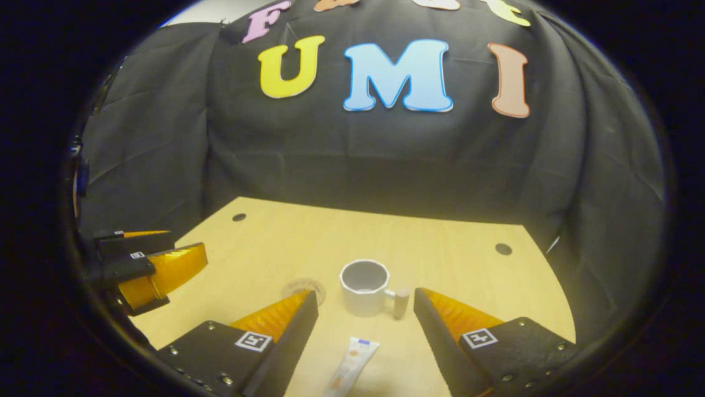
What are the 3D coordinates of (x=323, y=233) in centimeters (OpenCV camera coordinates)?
(-7.7, 10.5, 52.9)

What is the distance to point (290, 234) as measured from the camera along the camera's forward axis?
0.519 m

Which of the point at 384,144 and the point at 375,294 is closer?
the point at 375,294

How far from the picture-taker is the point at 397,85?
52.1cm

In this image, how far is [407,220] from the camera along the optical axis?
58.5 cm

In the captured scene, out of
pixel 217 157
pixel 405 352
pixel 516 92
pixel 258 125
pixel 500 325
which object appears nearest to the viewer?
pixel 500 325

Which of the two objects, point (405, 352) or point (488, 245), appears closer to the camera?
point (405, 352)

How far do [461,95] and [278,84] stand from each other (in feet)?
2.129

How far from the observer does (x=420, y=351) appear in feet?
0.673

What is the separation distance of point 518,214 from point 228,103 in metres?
1.320

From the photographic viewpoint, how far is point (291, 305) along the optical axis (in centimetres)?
11.7

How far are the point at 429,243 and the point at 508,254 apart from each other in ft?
0.746

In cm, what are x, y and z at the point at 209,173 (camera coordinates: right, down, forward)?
(-76.9, -15.5, 87.4)

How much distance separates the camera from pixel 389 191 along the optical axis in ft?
2.188

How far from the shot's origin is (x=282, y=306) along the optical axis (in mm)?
115

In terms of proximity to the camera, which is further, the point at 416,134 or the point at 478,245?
the point at 416,134

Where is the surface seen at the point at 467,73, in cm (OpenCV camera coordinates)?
(34.5, -44.9, 43.0)

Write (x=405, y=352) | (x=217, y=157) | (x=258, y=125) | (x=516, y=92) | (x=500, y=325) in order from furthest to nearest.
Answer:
(x=217, y=157)
(x=258, y=125)
(x=516, y=92)
(x=405, y=352)
(x=500, y=325)

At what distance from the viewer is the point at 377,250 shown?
0.461 metres

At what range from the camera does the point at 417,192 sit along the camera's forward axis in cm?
64.1

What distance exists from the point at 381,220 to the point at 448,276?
28.3 cm

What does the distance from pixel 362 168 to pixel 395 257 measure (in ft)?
1.178

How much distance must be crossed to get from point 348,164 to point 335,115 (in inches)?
7.75
